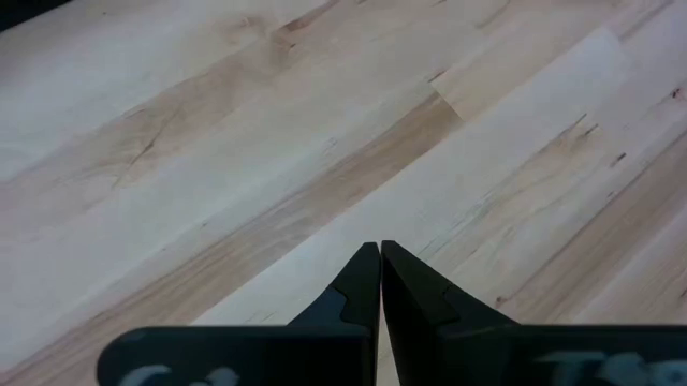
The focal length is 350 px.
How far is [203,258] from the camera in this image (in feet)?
0.642

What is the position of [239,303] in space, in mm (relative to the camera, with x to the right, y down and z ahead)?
(-59, 59, 191)

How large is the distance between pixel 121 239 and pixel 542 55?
30.4 centimetres

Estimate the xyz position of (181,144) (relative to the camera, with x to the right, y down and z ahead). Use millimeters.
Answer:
(-101, -32, 213)

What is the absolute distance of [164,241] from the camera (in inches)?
7.74

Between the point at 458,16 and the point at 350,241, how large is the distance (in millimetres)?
186

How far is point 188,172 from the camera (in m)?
0.208

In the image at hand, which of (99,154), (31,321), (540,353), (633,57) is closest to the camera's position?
(540,353)

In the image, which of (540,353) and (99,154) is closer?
(540,353)

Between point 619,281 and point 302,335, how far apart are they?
248mm

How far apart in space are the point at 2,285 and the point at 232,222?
0.123 meters

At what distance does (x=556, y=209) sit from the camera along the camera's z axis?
220 millimetres

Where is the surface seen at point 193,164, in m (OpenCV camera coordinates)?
(-0.093, -0.020, 0.210)

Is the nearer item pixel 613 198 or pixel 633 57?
pixel 613 198

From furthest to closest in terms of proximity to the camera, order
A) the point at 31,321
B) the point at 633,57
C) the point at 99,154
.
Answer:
the point at 633,57
the point at 99,154
the point at 31,321

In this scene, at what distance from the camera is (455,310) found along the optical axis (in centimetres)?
6.3

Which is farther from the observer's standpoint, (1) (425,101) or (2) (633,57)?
(2) (633,57)

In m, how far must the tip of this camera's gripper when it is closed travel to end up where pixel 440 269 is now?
0.107

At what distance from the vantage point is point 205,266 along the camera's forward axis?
19.5 cm

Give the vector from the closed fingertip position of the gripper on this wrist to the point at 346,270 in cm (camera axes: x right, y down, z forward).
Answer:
(-1.0, -0.2, -2.7)

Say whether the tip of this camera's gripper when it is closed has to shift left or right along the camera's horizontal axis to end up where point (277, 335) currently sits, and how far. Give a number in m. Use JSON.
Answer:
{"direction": "left", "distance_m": 0.017}

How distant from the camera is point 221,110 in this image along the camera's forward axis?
0.725ft

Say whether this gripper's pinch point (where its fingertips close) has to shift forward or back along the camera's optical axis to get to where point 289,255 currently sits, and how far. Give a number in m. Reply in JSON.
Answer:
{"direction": "forward", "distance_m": 0.090}

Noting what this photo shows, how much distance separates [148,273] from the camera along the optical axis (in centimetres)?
19.1

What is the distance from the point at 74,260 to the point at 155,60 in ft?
0.434

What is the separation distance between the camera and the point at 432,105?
0.234 m
